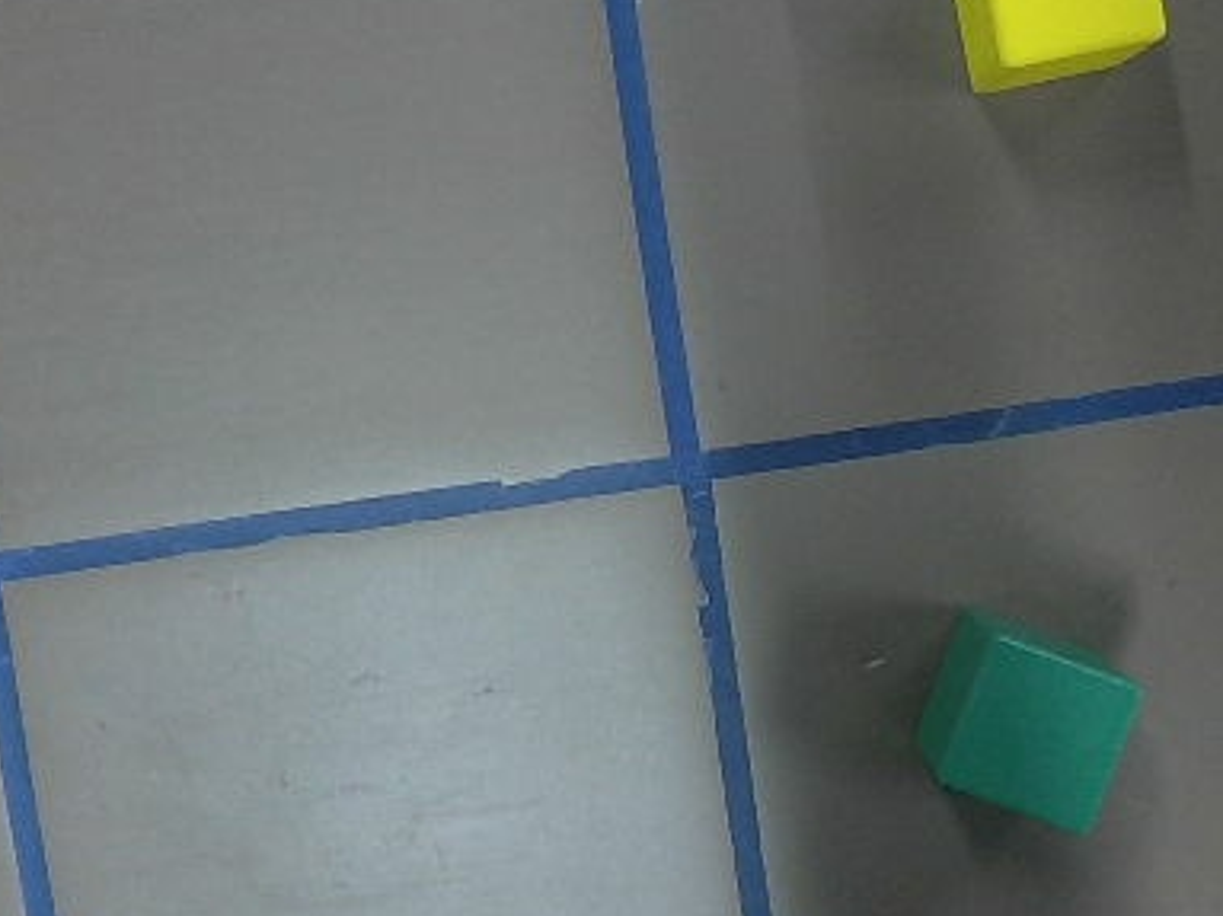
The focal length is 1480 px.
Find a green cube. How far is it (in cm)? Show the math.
Location: (1026, 722)
Opposite edges: (997, 802), (1057, 643)
Size in the image = √((1057 - 997)² + (802 - 643)²) = 170 px
Actual size ≈ 5.2 cm
Distance = focal length · actual size / size in the image = 1480 · 5.2 / 170 = 45.3 cm
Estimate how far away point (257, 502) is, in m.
0.491
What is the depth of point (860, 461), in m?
0.490
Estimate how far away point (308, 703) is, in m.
0.496
